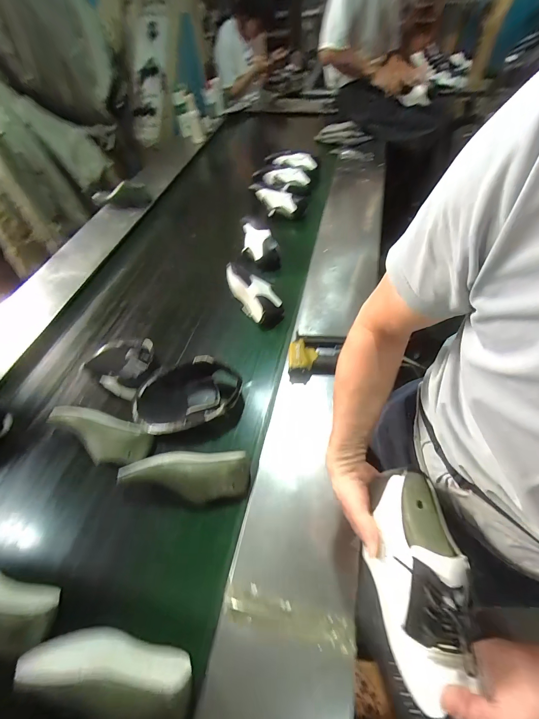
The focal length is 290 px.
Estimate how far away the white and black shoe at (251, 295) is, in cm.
89.5
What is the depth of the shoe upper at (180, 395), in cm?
71.2
